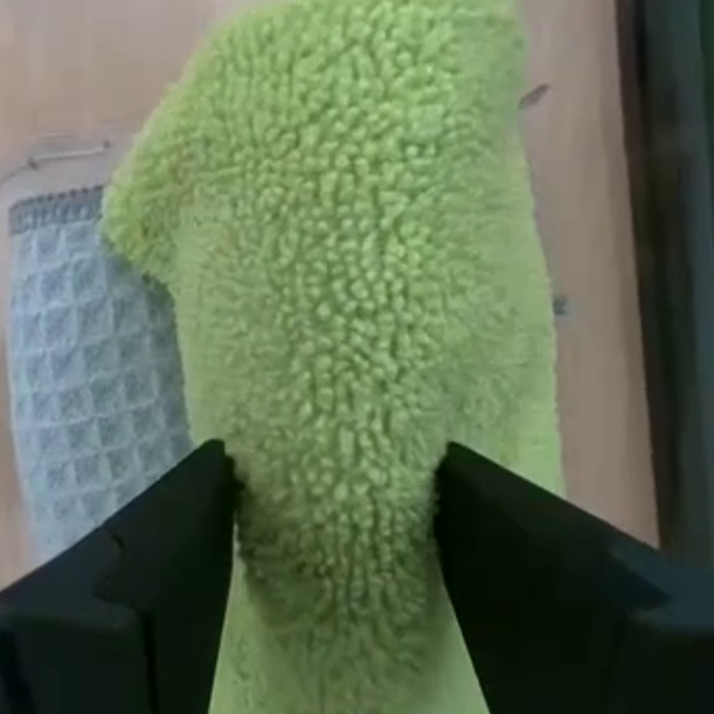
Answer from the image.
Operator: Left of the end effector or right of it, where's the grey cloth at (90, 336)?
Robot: left
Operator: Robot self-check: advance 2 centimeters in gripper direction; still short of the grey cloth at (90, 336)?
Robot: yes
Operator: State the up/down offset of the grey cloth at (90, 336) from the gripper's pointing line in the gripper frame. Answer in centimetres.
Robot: up by 1.1
